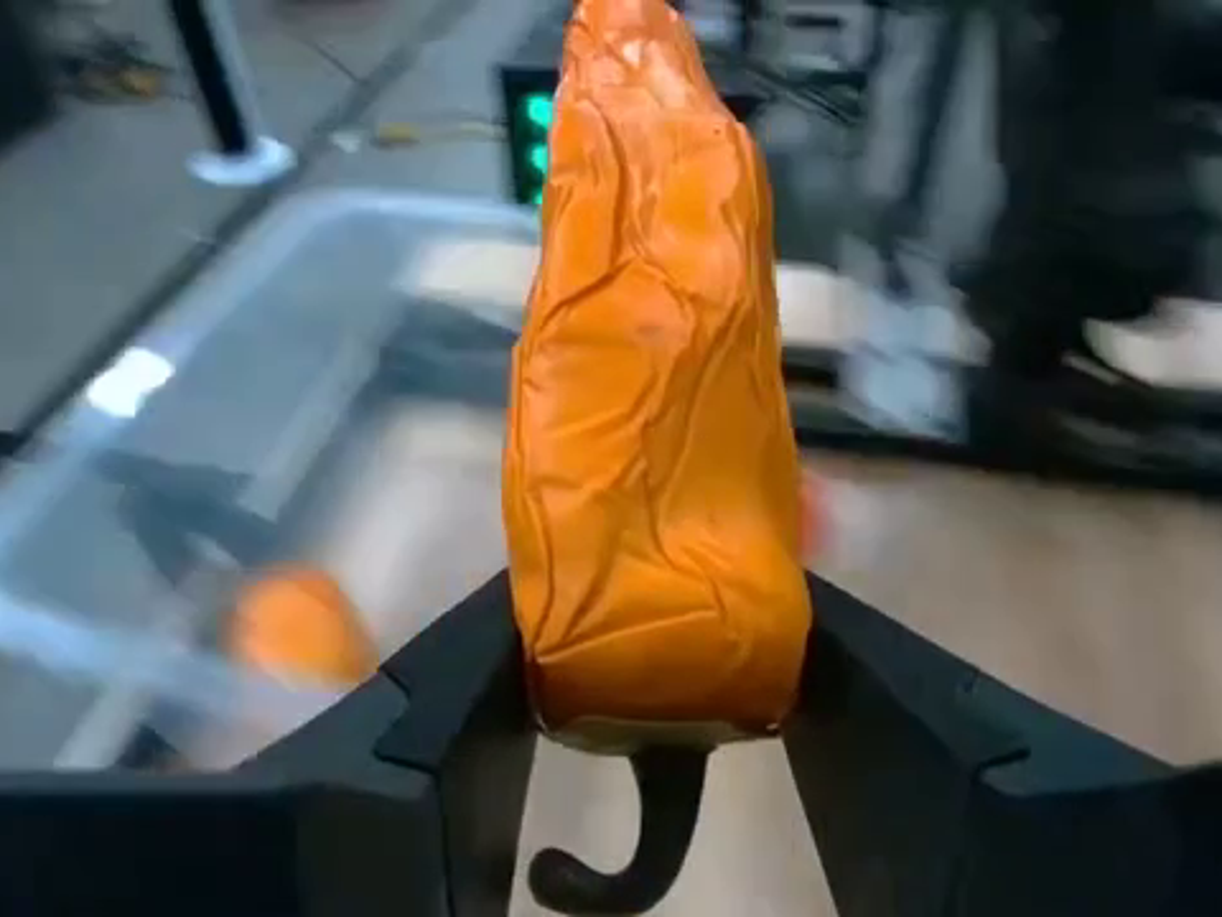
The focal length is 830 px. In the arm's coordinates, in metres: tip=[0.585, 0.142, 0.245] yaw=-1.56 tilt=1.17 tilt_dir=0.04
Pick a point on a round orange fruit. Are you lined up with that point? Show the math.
Round orange fruit: pixel (288, 625)
Going straight down, the gripper lands at: (664, 609)
Gap right in the picture ~ -0.145 m
Gap up in the picture ~ 0.133 m
Picture right, in the arm's axes = (cos(yaw), sin(yaw)) = (cos(-1.56), sin(-1.56)) = (0.011, -1.000)
Picture up, in the arm's axes = (-sin(yaw), cos(yaw)) = (1.000, 0.011)
Move = gap right * picture right + gap up * picture up = -0.145 * (0.011, -1.000) + 0.133 * (1.000, 0.011) = (0.131, 0.146) m
Goal = tip + move = (0.585, 0.142) + (0.131, 0.146) = (0.716, 0.288) m
Distance to move = sqrt(0.131**2 + 0.146**2) = 0.196 m
Lined up (within 0.02 m)? 0.196 >= 0.02, so no
